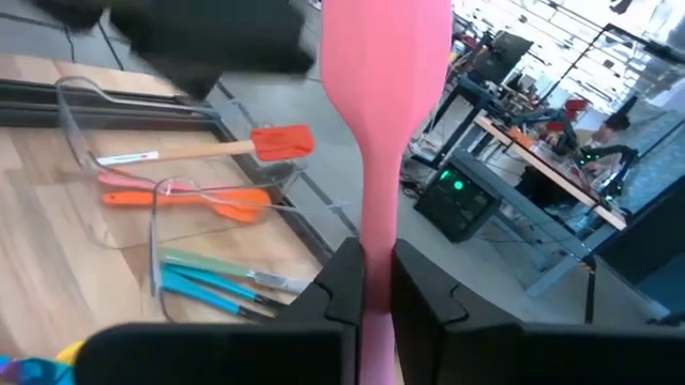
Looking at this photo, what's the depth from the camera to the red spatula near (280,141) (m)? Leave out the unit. 0.484
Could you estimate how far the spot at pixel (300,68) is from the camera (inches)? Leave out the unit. 5.0
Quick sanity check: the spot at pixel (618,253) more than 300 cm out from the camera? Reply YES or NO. YES
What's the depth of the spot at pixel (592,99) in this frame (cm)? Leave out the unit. 350.2
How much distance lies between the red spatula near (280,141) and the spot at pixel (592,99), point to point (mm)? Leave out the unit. 4087
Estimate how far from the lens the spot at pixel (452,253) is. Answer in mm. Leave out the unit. 2626
